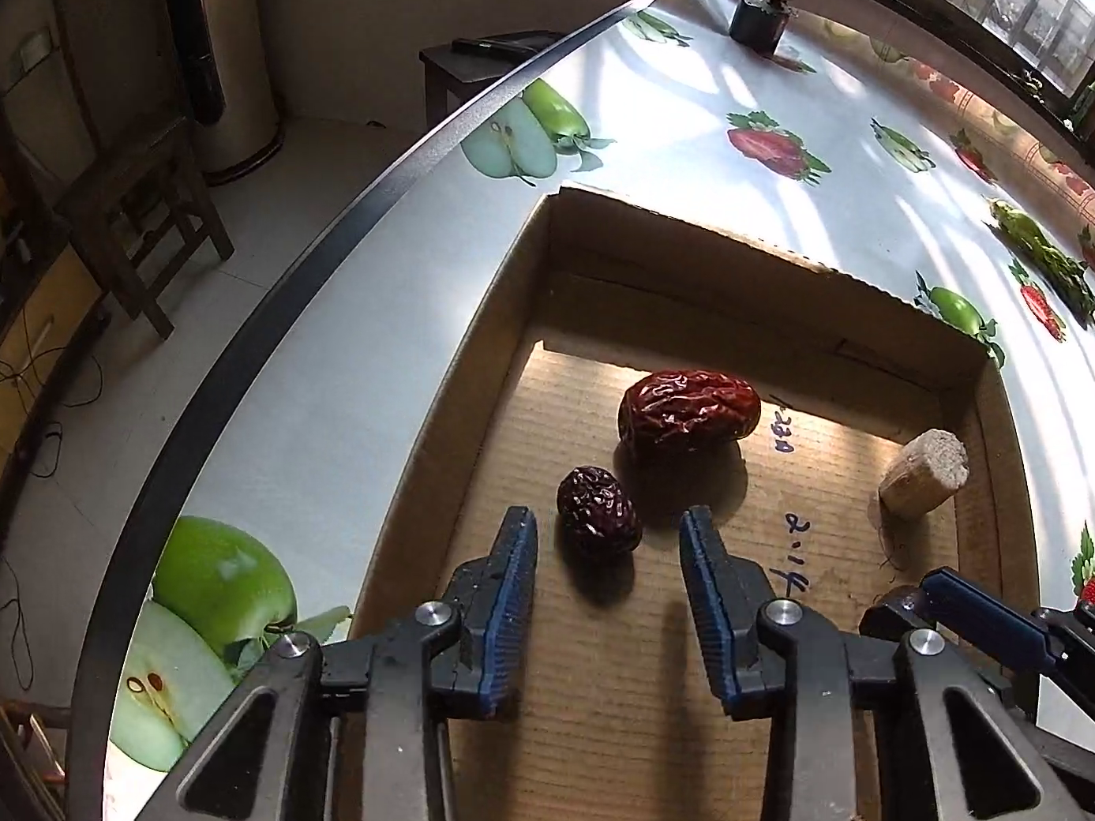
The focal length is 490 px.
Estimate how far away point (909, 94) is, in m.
0.42
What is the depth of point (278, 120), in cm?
125.0
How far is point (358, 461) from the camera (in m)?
0.13
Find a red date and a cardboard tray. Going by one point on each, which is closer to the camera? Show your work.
Red date: at (674, 410), depth ≈ 13.3 cm
Cardboard tray: at (621, 774), depth ≈ 10.2 cm
Comparison: 10.2 < 13.3
Closer to the camera: cardboard tray
